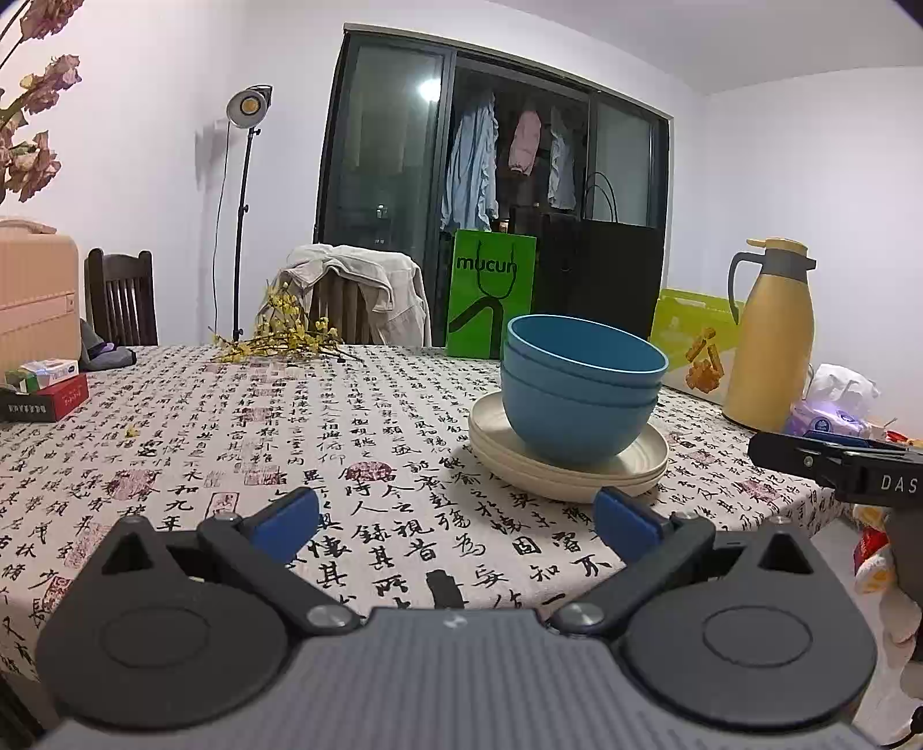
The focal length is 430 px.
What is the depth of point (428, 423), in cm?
52.0
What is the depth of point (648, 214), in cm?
282.8
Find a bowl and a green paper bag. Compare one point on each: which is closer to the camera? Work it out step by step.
Bowl: pixel (569, 431), depth ≈ 34.1 cm
Green paper bag: pixel (491, 264), depth ≈ 90.3 cm
Compare the depths: 34.1 < 90.3
Closer to the camera: bowl
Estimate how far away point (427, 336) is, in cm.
165.7
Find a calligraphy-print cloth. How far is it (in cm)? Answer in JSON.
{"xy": [177, 438], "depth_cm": 38.6}
